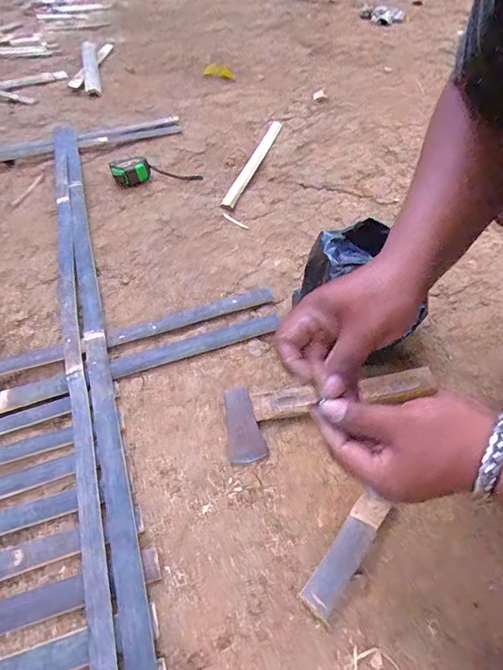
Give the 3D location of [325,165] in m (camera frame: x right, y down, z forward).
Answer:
(0.170, -0.390, 0.960)

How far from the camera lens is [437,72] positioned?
129.6 centimetres

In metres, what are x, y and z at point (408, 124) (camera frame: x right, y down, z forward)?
(0.421, -0.563, 1.118)

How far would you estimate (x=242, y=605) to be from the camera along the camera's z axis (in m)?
0.40

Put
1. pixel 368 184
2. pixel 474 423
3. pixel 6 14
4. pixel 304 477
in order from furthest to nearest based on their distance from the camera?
pixel 6 14
pixel 368 184
pixel 304 477
pixel 474 423

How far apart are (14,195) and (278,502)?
33.21 inches

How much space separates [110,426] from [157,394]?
7.8 cm

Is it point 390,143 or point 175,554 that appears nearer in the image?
point 175,554

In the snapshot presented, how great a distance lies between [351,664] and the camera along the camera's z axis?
365 mm

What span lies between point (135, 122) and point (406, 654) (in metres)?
1.15

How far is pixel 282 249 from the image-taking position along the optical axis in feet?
2.48

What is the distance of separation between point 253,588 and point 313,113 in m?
1.10

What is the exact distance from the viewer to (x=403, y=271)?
334 mm

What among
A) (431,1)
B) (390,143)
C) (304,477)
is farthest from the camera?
(431,1)

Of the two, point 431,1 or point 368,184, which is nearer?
point 368,184

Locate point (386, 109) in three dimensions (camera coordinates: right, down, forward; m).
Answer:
(0.380, -0.634, 1.173)

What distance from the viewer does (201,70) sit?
133.3cm

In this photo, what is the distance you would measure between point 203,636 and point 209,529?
9.2 cm

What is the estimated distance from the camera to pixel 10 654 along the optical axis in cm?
36.4

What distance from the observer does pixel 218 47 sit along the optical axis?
139.9cm

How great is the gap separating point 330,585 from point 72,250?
0.62 metres

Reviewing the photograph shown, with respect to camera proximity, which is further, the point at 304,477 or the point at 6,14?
the point at 6,14

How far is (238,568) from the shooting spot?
419 millimetres
